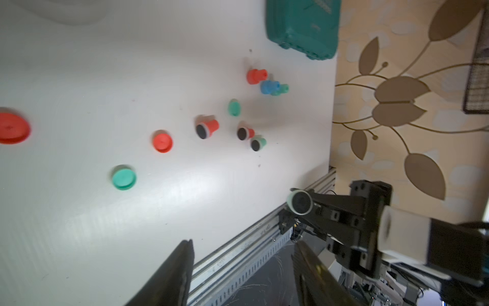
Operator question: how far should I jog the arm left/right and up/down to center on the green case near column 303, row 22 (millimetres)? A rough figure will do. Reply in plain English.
120 mm to the right and 152 mm up in the gripper's frame.
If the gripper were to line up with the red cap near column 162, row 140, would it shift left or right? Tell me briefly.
The red cap near column 162, row 140? left.
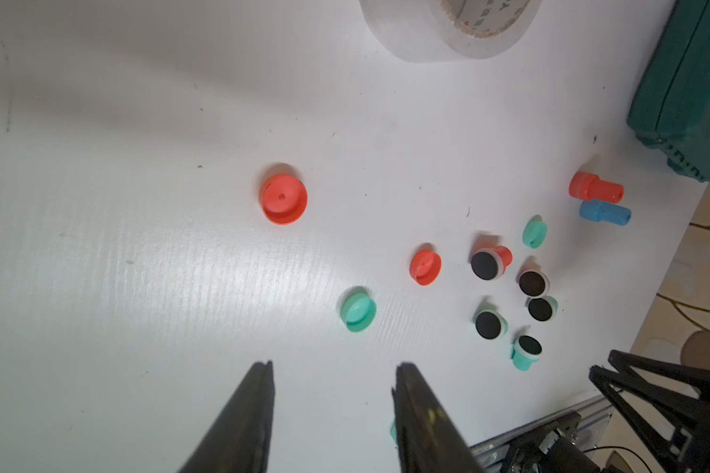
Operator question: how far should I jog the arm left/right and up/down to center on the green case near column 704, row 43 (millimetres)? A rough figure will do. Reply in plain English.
348 mm to the right and 77 mm up in the gripper's frame.
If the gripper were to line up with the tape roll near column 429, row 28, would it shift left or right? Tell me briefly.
The tape roll? right.
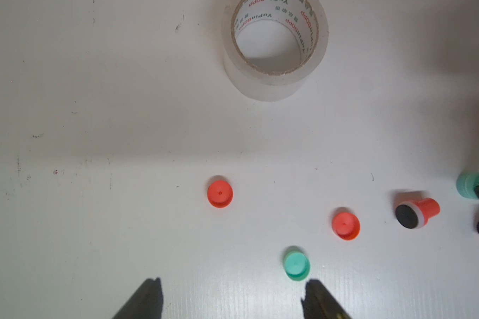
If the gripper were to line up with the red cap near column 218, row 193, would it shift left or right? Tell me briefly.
The red cap near column 218, row 193? left.
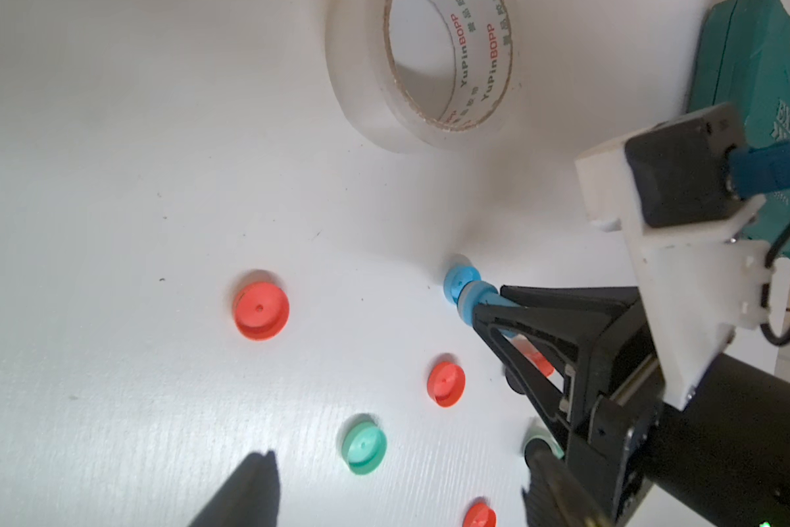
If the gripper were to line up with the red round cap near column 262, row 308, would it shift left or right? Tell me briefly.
The red round cap near column 262, row 308? left.
